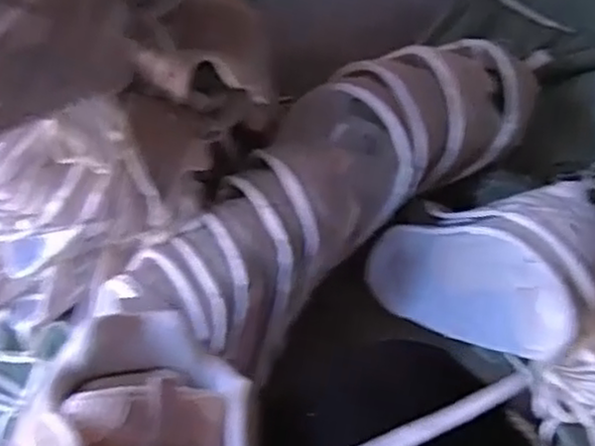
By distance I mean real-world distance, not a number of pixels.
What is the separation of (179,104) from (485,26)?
48.2 cm

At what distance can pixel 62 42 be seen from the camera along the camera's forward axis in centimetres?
51.6

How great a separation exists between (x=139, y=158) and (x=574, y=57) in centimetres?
55.8

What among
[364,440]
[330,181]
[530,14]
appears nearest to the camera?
[364,440]

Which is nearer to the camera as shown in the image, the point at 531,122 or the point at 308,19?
the point at 531,122

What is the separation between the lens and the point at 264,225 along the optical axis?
672mm

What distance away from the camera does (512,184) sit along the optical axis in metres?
0.785

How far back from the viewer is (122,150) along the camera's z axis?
0.613m

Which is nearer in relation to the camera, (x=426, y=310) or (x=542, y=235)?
(x=542, y=235)

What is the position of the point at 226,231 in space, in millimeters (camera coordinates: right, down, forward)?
(-66, 8, 683)

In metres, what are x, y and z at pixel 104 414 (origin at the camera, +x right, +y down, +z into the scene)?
(-0.084, 0.084, 0.321)

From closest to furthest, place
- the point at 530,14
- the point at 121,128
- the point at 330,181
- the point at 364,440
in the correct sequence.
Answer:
the point at 364,440, the point at 121,128, the point at 330,181, the point at 530,14

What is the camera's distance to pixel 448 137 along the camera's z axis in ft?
2.421

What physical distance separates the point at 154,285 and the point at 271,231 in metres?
0.119

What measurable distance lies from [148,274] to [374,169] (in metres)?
0.270

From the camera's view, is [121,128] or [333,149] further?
[333,149]

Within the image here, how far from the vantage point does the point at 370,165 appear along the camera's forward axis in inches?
31.11

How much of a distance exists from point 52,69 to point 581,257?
48.4 cm

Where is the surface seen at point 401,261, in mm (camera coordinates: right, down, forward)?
(116, 43, 807)

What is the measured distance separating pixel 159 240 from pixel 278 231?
0.118 metres

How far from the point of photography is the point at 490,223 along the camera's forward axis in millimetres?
711

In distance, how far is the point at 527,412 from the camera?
730mm

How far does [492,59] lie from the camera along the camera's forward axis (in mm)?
790
